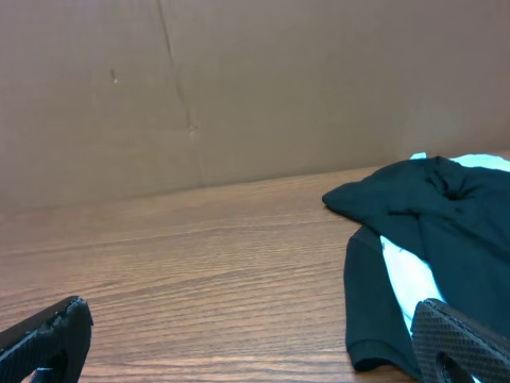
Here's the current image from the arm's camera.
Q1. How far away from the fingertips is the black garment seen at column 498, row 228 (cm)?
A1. Roughly 37.0 cm.

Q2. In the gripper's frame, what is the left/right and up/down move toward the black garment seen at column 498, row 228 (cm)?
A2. Right by 25.8 cm; down by 11.4 cm.

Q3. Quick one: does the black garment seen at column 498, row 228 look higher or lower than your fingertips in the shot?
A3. Higher.

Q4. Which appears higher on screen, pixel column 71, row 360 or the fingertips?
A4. The fingertips.

